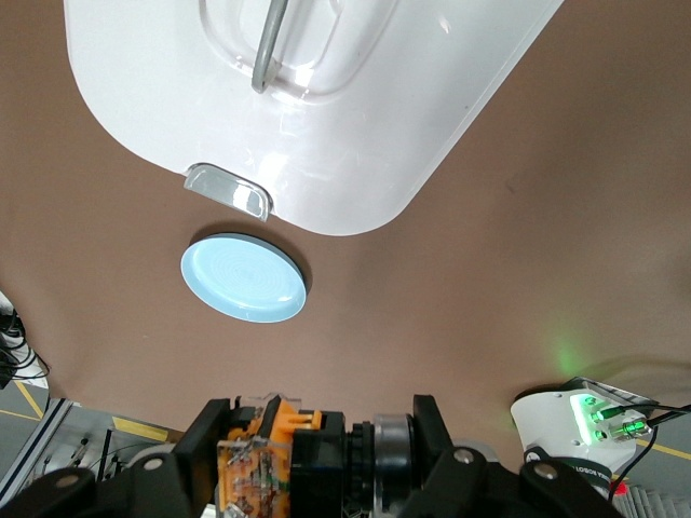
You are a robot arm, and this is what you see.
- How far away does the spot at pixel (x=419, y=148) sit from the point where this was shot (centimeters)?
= 26.2
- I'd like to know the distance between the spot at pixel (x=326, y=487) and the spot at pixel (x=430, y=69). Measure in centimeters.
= 20.7
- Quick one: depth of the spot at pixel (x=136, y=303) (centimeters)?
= 72.2
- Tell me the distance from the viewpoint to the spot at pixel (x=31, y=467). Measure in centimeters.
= 113.4
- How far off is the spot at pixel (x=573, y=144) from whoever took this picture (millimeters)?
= 405
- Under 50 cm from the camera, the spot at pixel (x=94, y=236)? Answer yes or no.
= No
